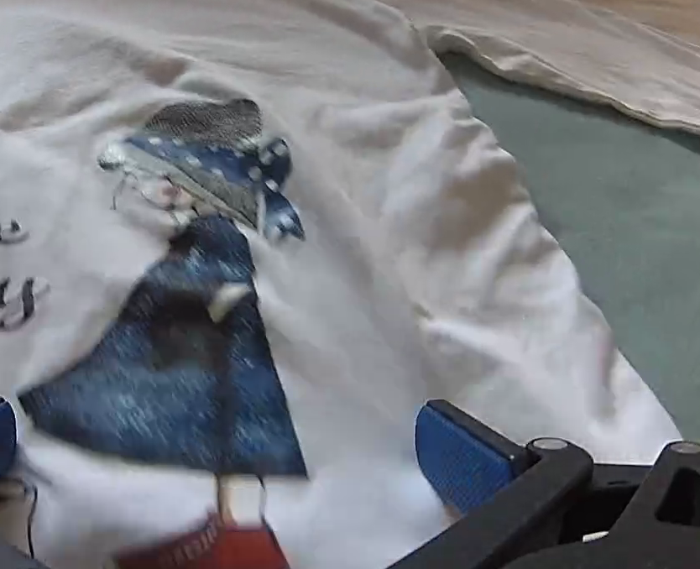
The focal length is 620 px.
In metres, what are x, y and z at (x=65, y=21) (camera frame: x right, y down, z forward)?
(-0.146, -0.141, 0.286)

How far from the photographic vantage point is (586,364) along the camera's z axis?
0.563ft

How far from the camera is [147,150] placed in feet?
0.720

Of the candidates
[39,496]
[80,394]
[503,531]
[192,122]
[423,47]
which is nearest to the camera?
[503,531]

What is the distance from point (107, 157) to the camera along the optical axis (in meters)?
0.215

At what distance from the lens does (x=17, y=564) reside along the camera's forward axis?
0.057 meters

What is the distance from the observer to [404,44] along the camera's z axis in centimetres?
27.8

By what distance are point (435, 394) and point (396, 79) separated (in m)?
0.154

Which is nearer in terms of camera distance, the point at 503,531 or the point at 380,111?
the point at 503,531

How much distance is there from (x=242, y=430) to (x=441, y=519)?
0.053m

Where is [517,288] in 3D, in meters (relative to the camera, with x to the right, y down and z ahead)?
(0.053, 0.001, 0.192)

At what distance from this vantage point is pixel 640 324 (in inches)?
7.31

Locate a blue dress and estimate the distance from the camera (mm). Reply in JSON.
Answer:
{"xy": [189, 350], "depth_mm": 164}

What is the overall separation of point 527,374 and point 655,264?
7.6 cm

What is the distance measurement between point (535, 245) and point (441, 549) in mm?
150

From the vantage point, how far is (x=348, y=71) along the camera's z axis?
0.875ft

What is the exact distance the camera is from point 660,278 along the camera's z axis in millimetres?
200
